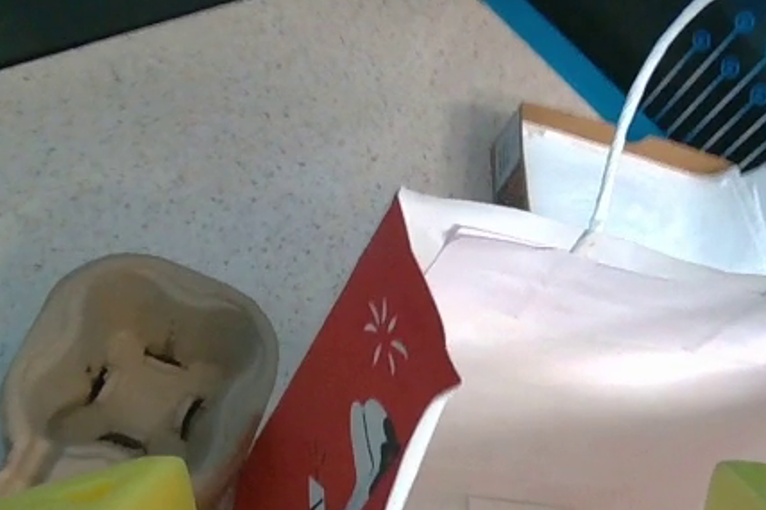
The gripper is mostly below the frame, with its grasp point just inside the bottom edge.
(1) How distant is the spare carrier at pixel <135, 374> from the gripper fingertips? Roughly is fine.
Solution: Distance is 29 centimeters.
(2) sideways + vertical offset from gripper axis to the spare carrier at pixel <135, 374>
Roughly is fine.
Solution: Move the gripper 15 centimeters left and 14 centimeters down.
